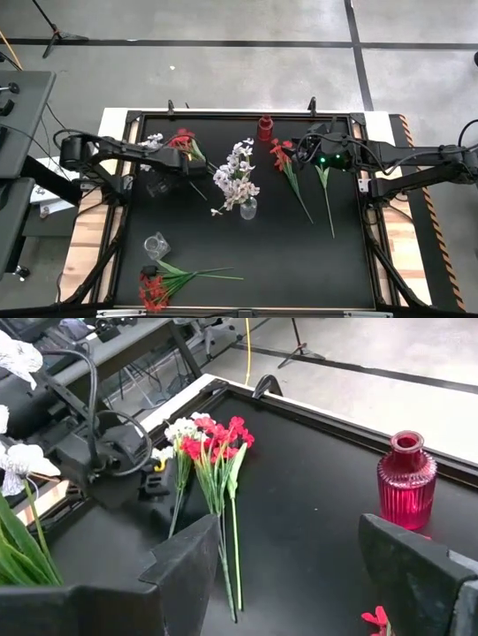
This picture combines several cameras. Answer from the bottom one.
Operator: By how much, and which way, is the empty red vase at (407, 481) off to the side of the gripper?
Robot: right by 13.3 cm
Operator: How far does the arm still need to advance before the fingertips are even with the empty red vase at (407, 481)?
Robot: 17.8 cm
